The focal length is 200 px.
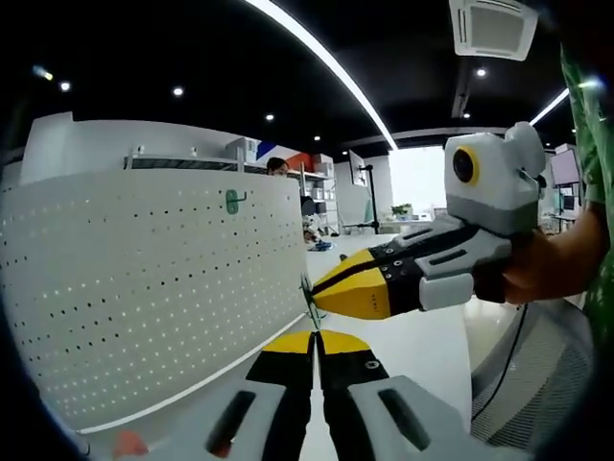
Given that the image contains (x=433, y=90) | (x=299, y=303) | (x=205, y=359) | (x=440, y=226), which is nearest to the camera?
(x=440, y=226)

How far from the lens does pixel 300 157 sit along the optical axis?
4.681 m

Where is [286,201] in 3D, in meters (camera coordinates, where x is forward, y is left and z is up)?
(0.484, 0.062, 0.082)

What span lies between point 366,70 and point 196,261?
122.94 inches

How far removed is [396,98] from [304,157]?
264.8 cm

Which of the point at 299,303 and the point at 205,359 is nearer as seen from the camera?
the point at 205,359

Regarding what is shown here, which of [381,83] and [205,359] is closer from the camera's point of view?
[205,359]

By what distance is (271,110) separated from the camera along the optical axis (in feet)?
10.135

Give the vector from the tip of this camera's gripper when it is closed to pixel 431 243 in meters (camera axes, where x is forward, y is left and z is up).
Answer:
(0.000, -0.086, 0.045)

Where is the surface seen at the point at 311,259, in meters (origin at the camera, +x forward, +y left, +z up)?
(1.192, 0.005, -0.145)

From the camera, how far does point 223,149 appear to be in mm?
2921

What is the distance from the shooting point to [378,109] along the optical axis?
3.315m

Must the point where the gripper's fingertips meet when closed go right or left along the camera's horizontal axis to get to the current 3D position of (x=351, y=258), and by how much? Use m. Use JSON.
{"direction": "right", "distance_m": 0.031}

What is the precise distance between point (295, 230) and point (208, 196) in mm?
251

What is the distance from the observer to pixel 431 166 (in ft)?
14.589

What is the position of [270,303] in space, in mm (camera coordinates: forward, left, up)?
(428, 94, -153)

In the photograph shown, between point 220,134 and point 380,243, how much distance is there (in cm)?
302.5

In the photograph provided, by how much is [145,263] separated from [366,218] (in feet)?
6.867

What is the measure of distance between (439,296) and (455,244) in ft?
0.147

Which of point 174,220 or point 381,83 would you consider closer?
point 174,220

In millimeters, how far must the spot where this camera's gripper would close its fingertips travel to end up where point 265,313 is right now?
329

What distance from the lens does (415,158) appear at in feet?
15.200

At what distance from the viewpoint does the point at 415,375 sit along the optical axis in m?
0.254

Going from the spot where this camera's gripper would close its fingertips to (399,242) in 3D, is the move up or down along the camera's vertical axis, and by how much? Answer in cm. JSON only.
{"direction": "up", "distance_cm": 4.5}

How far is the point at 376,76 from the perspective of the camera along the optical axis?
87.15 inches

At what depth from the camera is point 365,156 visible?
5.364m

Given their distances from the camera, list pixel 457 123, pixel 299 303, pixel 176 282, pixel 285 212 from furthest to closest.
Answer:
pixel 457 123 → pixel 299 303 → pixel 285 212 → pixel 176 282
